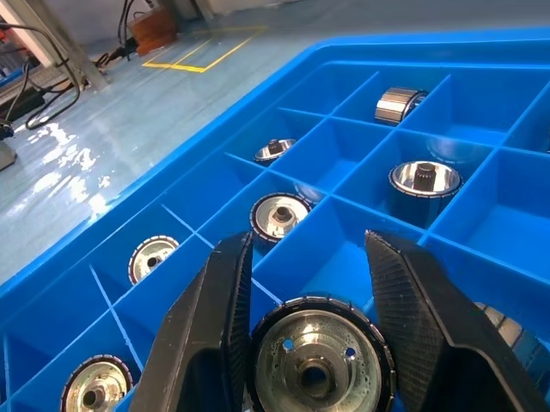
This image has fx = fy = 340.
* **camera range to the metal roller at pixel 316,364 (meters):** 0.073
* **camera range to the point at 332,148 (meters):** 0.231
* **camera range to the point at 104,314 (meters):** 0.167
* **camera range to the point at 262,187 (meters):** 0.206
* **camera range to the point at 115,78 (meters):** 0.757
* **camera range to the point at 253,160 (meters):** 0.235
